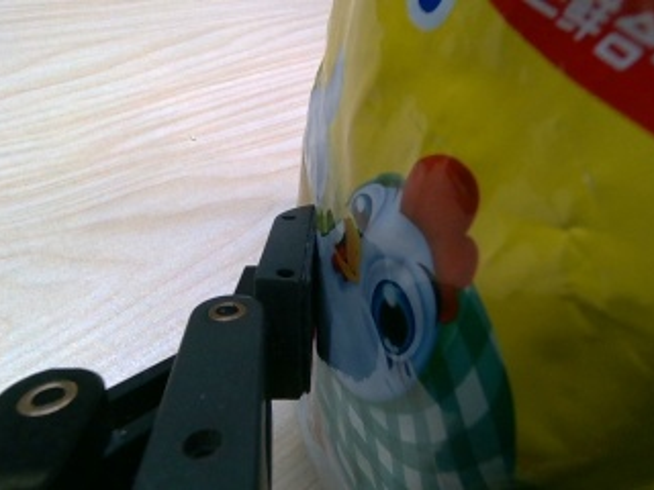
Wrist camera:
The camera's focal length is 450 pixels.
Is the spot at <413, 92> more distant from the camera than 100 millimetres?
no
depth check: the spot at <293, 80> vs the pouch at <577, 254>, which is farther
spot at <293, 80>
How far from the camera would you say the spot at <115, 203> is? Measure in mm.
167
